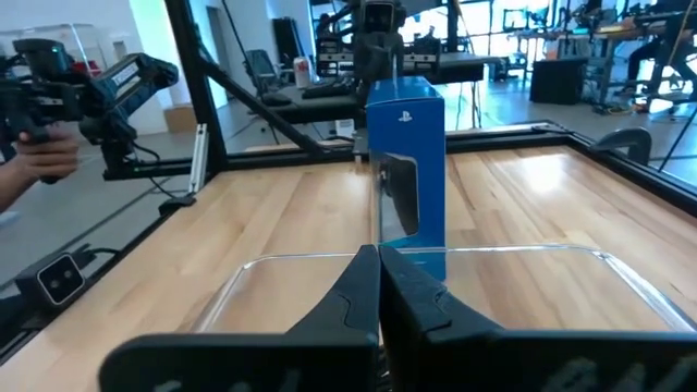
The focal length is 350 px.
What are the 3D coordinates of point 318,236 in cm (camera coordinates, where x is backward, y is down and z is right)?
(-47.3, 5.2, -3.9)

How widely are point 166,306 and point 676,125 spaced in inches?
177.40

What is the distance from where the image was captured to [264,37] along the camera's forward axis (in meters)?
5.002

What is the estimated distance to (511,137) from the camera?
73.2 cm

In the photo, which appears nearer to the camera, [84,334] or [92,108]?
[84,334]

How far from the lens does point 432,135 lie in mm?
299

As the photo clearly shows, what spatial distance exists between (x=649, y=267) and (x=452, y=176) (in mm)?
308

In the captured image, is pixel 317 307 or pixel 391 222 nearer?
pixel 317 307

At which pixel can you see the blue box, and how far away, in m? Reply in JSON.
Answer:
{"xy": [406, 163], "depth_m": 0.313}

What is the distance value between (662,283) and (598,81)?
4781 mm

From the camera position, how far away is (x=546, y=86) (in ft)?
14.036

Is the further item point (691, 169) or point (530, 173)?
point (691, 169)

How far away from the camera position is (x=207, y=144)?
73.6 centimetres

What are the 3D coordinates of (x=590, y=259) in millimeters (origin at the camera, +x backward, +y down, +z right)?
(-369, 65, 256)

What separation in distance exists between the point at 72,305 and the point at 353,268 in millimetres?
436

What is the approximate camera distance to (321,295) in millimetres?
362

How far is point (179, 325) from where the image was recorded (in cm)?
34.1

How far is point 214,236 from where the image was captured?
50.2 cm
